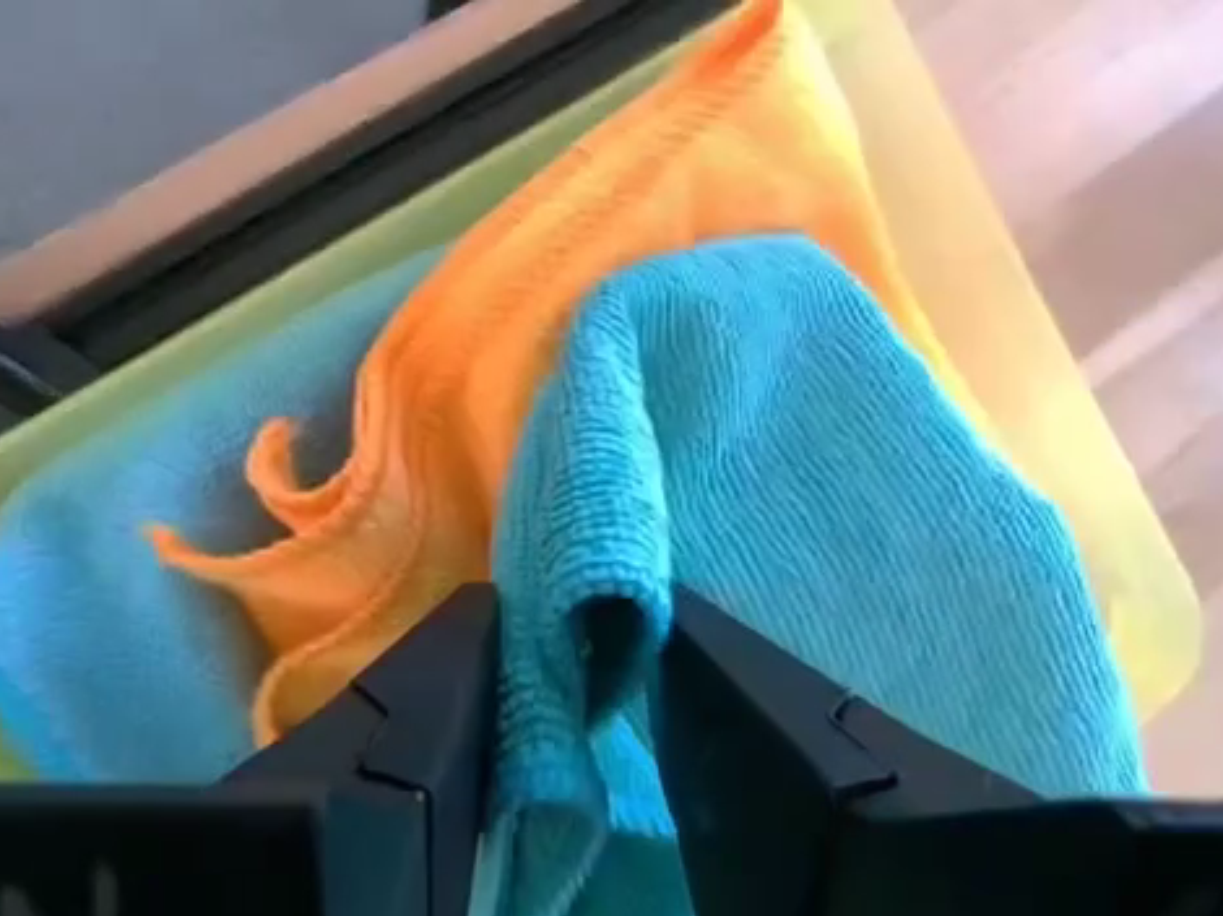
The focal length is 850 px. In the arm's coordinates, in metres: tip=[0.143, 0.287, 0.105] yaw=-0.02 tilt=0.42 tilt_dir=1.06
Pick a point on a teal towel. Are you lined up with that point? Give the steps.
Teal towel: pixel (755, 464)
Going straight down, the gripper lands at: (454, 561)
Offset right in the picture ≈ 0.038 m
Offset up in the picture ≈ 0.022 m
Picture right, in the arm's axes = (cos(yaw), sin(yaw)) = (cos(-0.02), sin(-0.02)) = (1.000, -0.020)
Picture up, in the arm's axes = (-sin(yaw), cos(yaw)) = (0.020, 1.000)
Move = offset right × picture right + offset up × picture up = 0.038 × (1.000, -0.020) + 0.022 × (0.020, 1.000) = (0.038, 0.021) m
New position = tip + move = (0.143, 0.287) + (0.038, 0.021) = (0.181, 0.308) m
Distance to move = √(0.038² + 0.021²) = 0.043 m
Lined up (within 0.02 m)? 0.043 ≥ 0.02, so no
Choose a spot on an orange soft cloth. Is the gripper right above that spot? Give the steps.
Orange soft cloth: pixel (727, 157)
Going straight down, the gripper lands at: (454, 561)
Offset right in the picture ≈ 0.042 m
Offset up in the picture ≈ 0.081 m
Picture right, in the arm's axes = (cos(yaw), sin(yaw)) = (cos(-0.02), sin(-0.02)) = (1.000, -0.020)
Picture up, in the arm's axes = (-sin(yaw), cos(yaw)) = (0.020, 1.000)
Move = offset right × picture right + offset up × picture up = 0.042 × (1.000, -0.020) + 0.081 × (0.020, 1.000) = (0.044, 0.080) m
New position = tip + move = (0.143, 0.287) + (0.044, 0.080) = (0.187, 0.367) m
Distance to move = √(0.044² + 0.080²) = 0.091 m
Lined up (within 0.02 m)? 0.091 ≥ 0.02, so no
